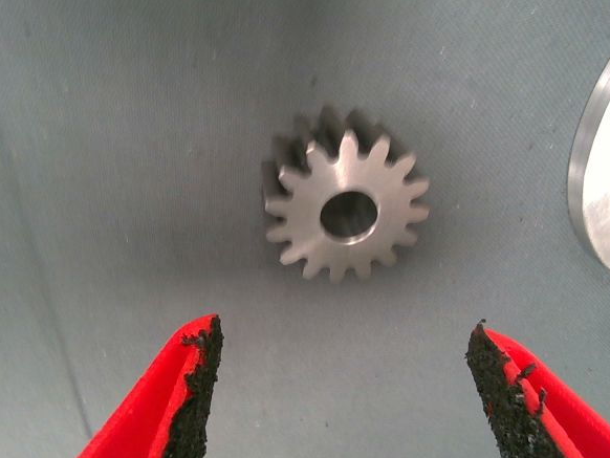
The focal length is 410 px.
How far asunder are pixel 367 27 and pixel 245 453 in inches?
7.69

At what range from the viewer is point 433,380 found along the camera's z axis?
192 millimetres

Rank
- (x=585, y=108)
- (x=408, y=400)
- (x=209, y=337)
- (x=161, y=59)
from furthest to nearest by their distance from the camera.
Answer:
(x=408, y=400) > (x=585, y=108) > (x=161, y=59) > (x=209, y=337)

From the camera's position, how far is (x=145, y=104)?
10.9cm

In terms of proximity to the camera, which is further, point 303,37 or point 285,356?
point 285,356

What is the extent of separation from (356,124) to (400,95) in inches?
0.58

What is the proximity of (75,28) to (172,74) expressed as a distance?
23 millimetres

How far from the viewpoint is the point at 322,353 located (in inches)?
6.72

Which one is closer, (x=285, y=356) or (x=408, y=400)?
(x=285, y=356)

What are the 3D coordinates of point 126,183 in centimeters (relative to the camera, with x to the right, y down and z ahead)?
(-5.2, -1.3, 12.0)

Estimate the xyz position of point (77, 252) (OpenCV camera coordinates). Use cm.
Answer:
(-7.2, 0.7, 12.9)

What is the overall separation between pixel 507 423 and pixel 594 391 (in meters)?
0.195

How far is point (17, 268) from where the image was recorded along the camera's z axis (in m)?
0.129

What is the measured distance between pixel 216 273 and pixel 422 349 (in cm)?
9.8

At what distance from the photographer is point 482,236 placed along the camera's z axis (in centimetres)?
15.0

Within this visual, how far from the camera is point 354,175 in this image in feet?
0.333

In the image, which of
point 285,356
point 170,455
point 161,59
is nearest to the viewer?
point 170,455

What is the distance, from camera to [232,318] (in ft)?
0.502

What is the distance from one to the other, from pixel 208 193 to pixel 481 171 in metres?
0.089

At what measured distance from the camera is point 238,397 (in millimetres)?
178

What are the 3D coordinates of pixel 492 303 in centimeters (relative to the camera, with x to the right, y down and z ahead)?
(7.8, 3.1, 17.0)

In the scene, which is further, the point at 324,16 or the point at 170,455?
the point at 324,16

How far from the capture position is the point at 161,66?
10.5 cm
